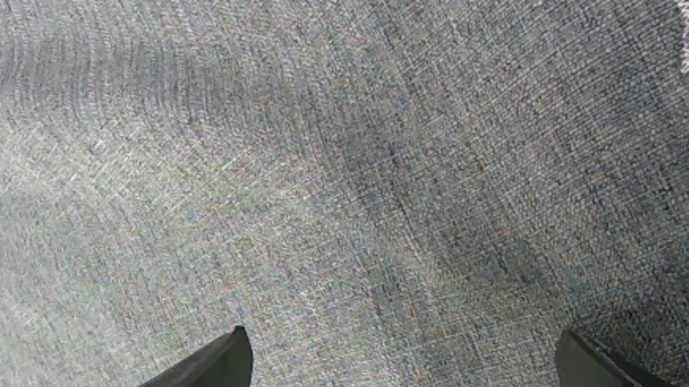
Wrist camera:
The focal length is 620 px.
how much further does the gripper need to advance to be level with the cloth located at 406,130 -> To be level with the cloth located at 406,130, the gripper must still advance 2.0 in.
